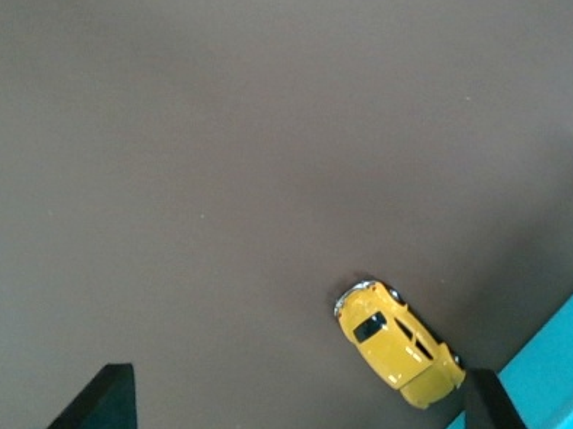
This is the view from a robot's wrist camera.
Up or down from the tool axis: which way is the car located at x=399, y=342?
down

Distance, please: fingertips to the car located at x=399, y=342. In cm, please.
23.6

